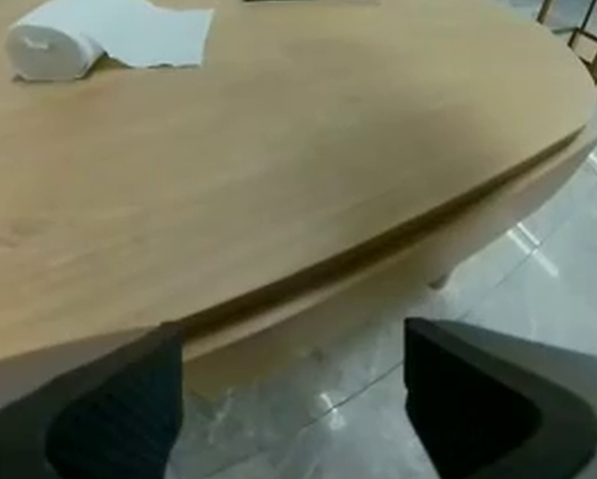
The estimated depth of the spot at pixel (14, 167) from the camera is 0.143 m.
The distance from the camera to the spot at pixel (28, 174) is 0.142 m.
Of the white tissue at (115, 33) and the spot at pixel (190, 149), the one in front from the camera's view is the spot at pixel (190, 149).
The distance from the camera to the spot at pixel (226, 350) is 0.137 m.
